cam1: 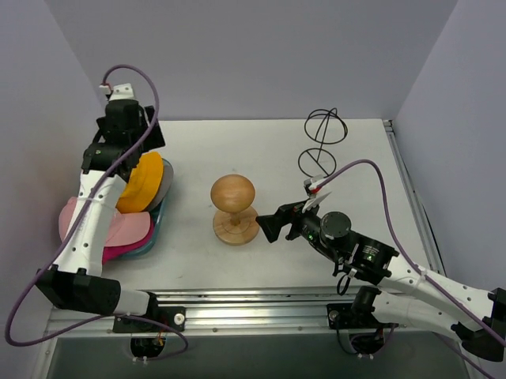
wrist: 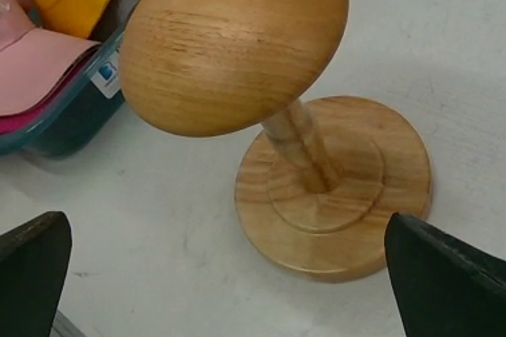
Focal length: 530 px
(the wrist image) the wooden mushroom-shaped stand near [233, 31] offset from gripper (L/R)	Right: 0.6 cm
